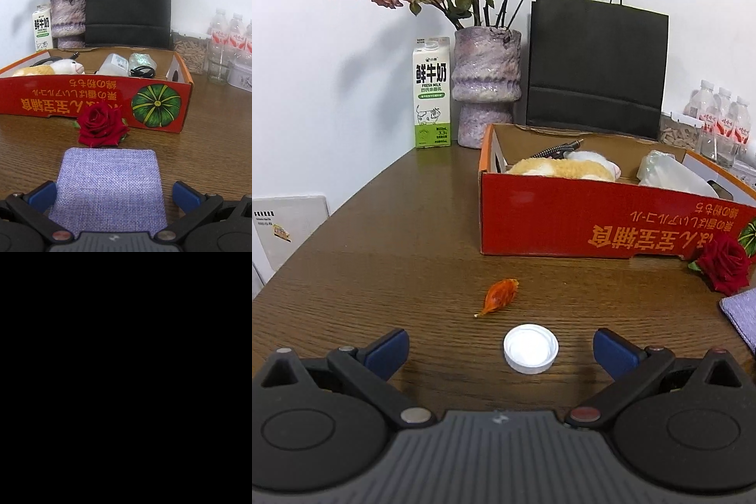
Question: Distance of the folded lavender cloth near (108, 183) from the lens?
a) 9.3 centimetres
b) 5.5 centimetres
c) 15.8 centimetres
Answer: c

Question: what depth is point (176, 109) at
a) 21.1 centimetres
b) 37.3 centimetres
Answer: a

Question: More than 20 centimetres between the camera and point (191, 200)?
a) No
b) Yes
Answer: a

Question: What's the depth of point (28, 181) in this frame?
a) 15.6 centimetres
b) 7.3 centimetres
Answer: a

